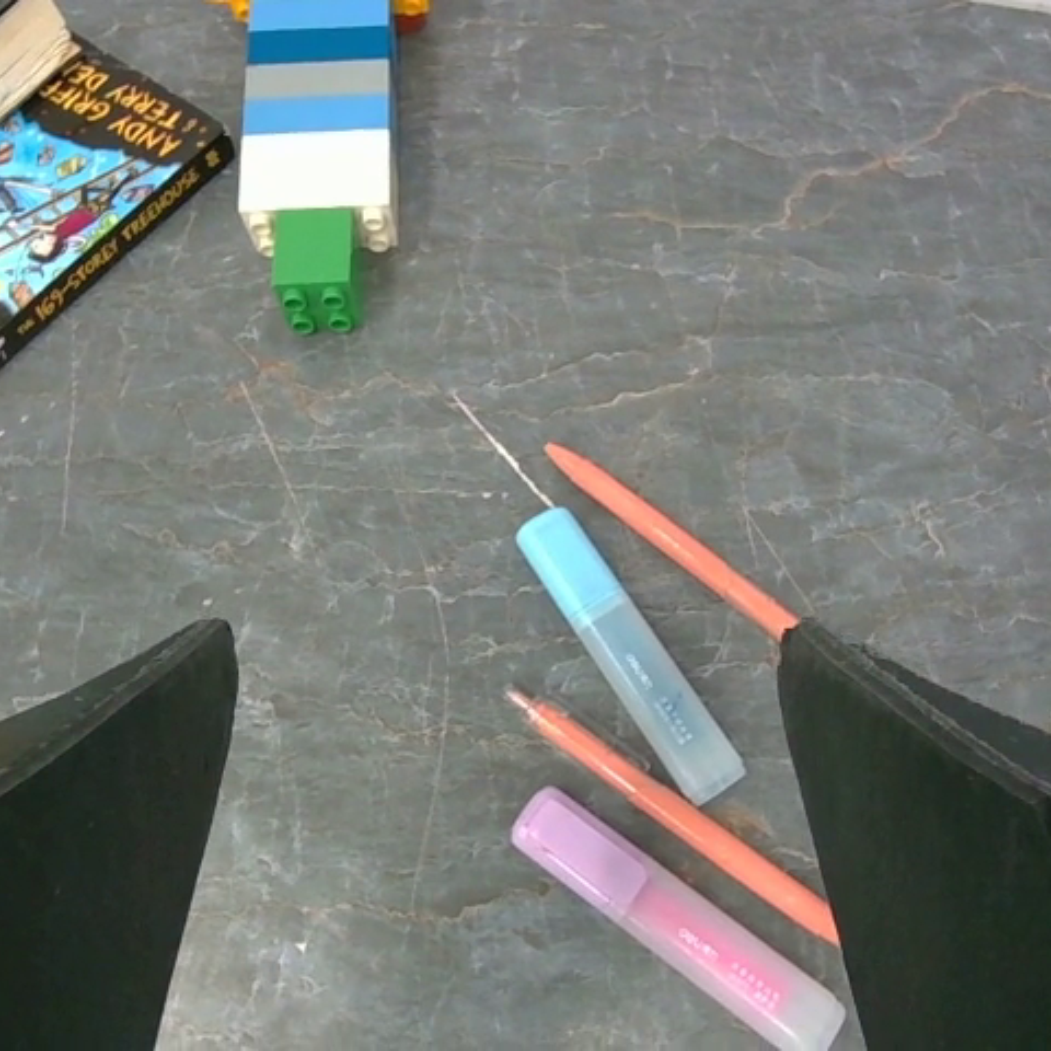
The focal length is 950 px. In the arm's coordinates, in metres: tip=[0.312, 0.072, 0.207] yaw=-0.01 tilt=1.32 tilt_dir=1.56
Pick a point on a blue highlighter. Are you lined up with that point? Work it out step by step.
Blue highlighter: pixel (703, 765)
Where the gripper would land, going straight down: (516, 813)
Offset right in the image ≈ 0.064 m
Offset up in the image ≈ 0.015 m
Image right, in the arm's axes = (cos(yaw), sin(yaw)) = (cos(-0.01), sin(-0.01)) = (1.000, -0.010)
Image up, in the arm's axes = (-sin(yaw), cos(yaw)) = (0.010, 1.000)
Move = offset right * image right + offset up * image up = 0.064 * (1.000, -0.010) + 0.015 * (0.010, 1.000) = (0.064, 0.014) m
Target = tip + move = (0.312, 0.072) + (0.064, 0.014) = (0.376, 0.086) m
Distance to move = sqrt(0.064^2 + 0.014^2) = 0.066 m
Lined up (within 0.02 m)? 0.066 >= 0.02, so no
